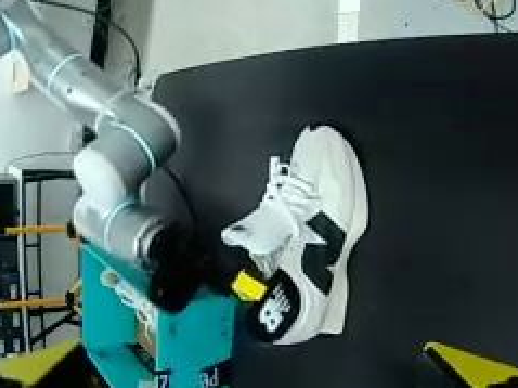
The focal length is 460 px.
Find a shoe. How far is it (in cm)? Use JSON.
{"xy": [308, 222], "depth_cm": 56.0}
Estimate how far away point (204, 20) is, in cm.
229.9
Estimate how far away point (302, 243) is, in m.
0.55
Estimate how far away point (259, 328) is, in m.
0.58
